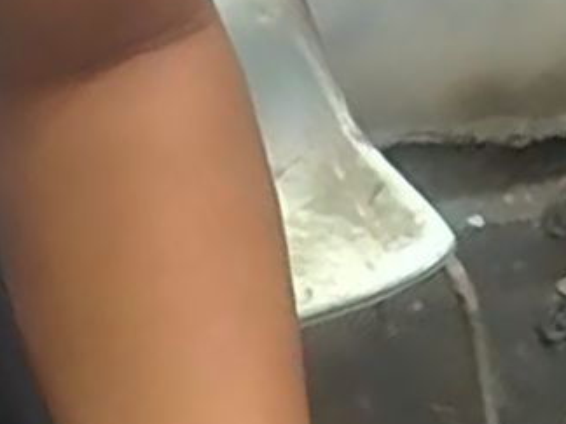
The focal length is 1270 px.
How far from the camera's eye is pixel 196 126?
0.393 meters

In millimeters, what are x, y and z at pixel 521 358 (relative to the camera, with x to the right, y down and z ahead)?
(342, 210, 1823)

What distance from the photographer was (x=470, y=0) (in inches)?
90.29

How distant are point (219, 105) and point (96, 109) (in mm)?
38

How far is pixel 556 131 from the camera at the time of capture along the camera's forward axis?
244.2 cm

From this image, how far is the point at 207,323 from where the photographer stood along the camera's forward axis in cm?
37.7

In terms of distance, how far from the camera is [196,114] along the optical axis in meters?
0.394

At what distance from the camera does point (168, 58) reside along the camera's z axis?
396 millimetres

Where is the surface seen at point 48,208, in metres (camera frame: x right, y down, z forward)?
(-0.073, -0.001, 0.395)

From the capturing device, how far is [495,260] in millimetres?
2032

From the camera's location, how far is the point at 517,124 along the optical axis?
241.5cm

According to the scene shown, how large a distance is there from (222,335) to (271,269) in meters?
0.028

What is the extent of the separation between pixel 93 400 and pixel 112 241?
0.156 ft

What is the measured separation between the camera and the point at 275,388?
1.239 feet

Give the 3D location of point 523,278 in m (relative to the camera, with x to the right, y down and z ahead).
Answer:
(0.375, 0.103, 1.979)
